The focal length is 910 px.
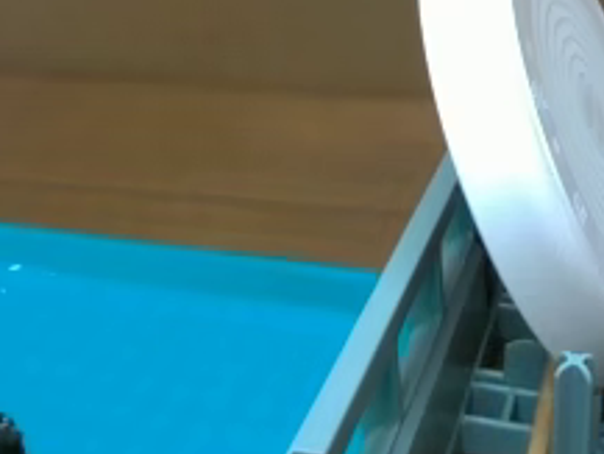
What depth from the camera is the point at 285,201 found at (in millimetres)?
533

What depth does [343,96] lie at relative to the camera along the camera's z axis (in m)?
0.662

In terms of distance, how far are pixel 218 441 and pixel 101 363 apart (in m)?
0.078

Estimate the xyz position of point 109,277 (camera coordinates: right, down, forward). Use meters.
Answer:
(-0.093, 0.024, 0.481)

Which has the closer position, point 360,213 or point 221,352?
point 221,352

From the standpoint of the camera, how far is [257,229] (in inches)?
20.14

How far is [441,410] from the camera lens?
319mm

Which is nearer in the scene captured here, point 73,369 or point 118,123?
point 73,369

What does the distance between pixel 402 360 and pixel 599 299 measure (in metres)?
0.064

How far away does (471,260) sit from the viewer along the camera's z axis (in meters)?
0.344

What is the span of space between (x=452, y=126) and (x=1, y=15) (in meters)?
0.576

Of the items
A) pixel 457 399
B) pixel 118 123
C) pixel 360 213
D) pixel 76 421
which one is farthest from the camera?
pixel 118 123

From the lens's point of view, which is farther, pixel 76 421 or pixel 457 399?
pixel 76 421

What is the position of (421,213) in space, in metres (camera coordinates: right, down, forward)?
(0.042, -0.005, 0.309)

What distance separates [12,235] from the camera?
50.5 cm

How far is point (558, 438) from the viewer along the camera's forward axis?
25.5 cm

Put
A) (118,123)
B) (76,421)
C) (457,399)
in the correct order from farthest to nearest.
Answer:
(118,123) → (76,421) → (457,399)

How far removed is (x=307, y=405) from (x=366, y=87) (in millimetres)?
325

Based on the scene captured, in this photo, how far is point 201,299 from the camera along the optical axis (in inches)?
17.94

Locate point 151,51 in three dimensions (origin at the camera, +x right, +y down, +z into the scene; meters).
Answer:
(-0.111, -0.134, 0.704)

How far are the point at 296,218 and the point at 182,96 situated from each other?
0.209 m

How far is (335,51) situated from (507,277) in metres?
0.420

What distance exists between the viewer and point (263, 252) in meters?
0.491
